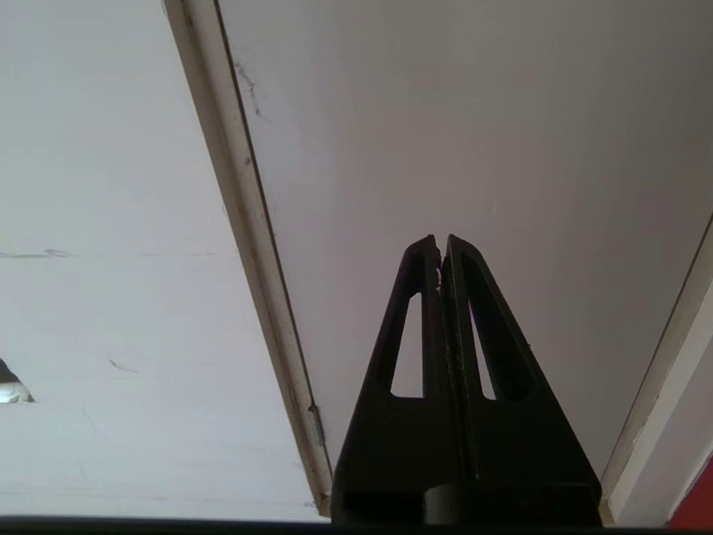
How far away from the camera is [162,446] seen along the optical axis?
0.896 meters

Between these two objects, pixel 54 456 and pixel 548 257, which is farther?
pixel 54 456

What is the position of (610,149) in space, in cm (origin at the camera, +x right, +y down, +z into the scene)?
(26.7, -12.4, 48.9)

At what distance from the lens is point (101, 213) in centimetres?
58.6

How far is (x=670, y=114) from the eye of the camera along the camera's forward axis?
0.458 meters

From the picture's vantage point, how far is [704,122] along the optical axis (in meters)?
0.459

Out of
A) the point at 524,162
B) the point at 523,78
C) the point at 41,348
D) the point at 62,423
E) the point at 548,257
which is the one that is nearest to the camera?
the point at 523,78

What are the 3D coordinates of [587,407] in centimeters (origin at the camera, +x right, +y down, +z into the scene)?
(37.2, 22.5, 75.0)

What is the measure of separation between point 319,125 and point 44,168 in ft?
0.999

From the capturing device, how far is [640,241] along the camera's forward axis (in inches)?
21.69

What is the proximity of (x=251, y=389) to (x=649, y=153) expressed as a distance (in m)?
0.620

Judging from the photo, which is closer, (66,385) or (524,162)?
(524,162)

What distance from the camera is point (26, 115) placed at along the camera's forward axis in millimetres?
521

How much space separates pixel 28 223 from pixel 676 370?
0.867m

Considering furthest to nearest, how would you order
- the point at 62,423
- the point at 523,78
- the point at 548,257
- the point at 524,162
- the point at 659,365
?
the point at 62,423 → the point at 659,365 → the point at 548,257 → the point at 524,162 → the point at 523,78

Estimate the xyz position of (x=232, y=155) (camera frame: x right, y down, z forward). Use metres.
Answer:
(-0.134, -0.123, 0.552)

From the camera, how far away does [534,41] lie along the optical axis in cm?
43.7

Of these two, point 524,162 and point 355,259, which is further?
point 355,259

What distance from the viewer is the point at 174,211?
0.570 metres

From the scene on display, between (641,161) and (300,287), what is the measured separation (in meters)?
0.432

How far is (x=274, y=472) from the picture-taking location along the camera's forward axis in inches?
36.01

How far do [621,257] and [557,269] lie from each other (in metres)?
0.076

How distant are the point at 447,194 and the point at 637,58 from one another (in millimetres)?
225
